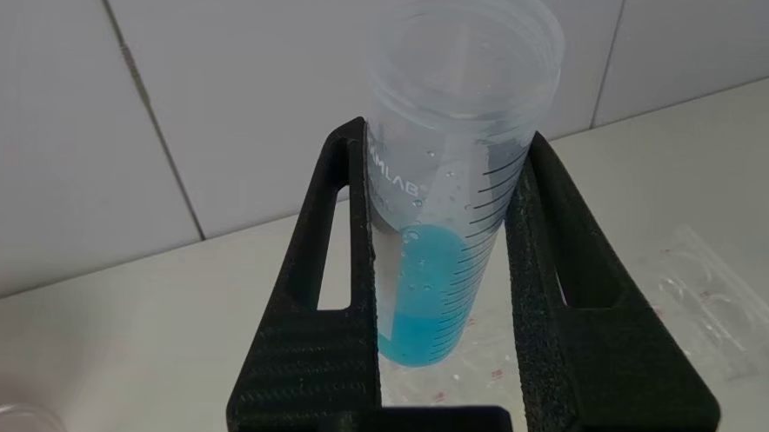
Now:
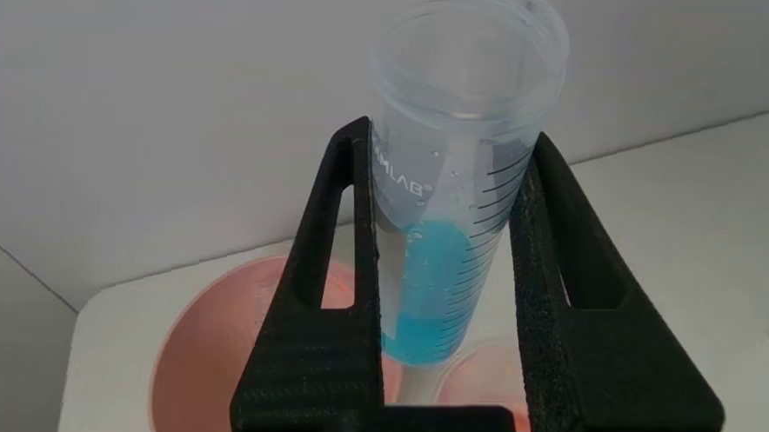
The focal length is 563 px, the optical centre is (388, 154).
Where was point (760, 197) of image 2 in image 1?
hidden
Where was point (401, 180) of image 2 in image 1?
moved
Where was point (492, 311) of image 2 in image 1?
[123, 380]
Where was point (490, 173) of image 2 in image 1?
moved
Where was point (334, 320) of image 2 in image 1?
on the gripper
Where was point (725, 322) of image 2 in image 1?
hidden
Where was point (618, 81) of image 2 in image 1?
[262, 149]
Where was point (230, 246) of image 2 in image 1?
out of view
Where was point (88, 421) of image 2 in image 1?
out of view
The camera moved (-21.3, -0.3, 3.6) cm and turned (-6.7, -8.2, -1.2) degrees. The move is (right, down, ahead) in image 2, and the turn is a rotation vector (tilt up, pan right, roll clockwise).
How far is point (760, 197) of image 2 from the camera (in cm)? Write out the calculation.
In image 1: hidden, so can't triangulate
Depth by eye ≈ 44.7 cm
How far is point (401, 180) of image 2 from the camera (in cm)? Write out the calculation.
In image 1: it moved, so can't triangulate
Depth by eye ≈ 10.7 cm
